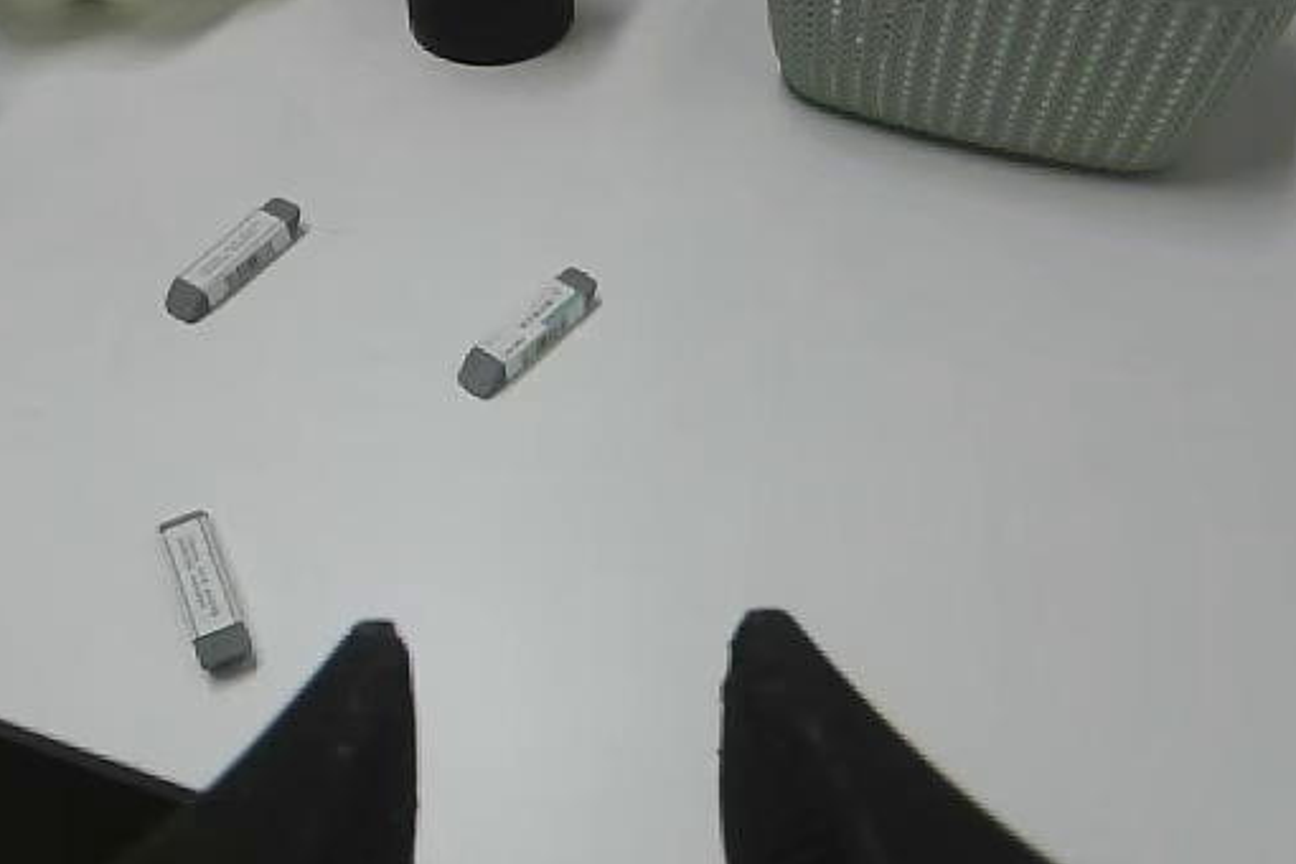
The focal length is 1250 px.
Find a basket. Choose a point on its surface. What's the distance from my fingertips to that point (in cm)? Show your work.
Where the fingertips would meet: at (577, 720), depth: about 12.1 cm
Basket: at (1058, 26), depth: about 45.7 cm
Ahead = object depth - fingertip depth = 45.7 - 12.1 = 33.6 cm
Right of the fingertips: about 17.1 cm
Down from the fingertips: about -18.2 cm
Straight-line distance = sqrt(ahead^2 + right^2 + down^2) = sqrt(33.6^2 + 17.1^2 + (-18.2)^2) = 41.9 cm
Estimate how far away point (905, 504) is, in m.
0.41
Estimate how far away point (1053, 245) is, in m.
0.48
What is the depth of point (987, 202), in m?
0.50
